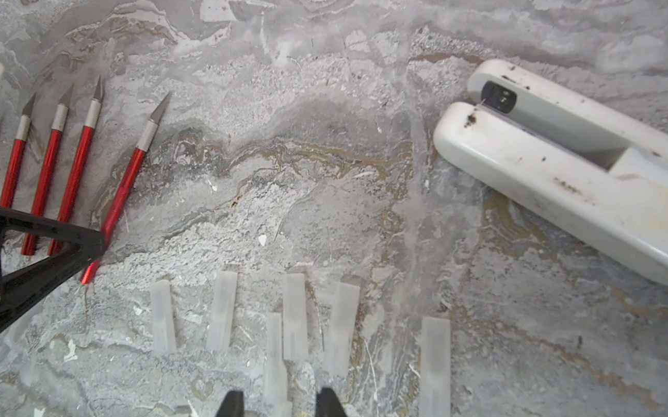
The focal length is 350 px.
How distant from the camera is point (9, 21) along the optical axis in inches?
12.19

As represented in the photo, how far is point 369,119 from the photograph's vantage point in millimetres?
203

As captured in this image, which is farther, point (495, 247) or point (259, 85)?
point (259, 85)

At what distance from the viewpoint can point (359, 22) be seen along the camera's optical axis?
0.711 ft

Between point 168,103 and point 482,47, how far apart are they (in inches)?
7.98

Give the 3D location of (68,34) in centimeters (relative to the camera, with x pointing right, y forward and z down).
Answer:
(-24.1, 28.3, -14.8)

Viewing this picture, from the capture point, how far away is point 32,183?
0.257 metres

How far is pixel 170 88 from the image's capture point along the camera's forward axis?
242 mm

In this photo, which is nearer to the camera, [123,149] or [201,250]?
[201,250]

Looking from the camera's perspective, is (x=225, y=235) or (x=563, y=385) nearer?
(x=563, y=385)

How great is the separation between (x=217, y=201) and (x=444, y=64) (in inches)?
5.95

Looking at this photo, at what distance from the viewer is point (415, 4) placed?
21.1cm

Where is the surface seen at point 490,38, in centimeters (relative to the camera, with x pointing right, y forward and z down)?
(8.0, 19.7, -8.3)

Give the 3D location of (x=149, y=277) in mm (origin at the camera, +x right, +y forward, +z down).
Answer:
(-123, 214, 43)

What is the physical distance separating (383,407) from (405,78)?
0.162 metres

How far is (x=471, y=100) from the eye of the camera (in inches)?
7.58

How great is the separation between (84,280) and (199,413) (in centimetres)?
12.3

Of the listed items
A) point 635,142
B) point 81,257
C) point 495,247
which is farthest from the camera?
point 81,257

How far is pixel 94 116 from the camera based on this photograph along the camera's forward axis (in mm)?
249

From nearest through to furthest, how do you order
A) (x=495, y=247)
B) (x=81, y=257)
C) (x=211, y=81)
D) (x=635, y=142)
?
(x=635, y=142)
(x=495, y=247)
(x=81, y=257)
(x=211, y=81)

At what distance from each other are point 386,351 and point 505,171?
9.4 centimetres

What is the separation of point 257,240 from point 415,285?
91mm

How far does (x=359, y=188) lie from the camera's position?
19.5 cm
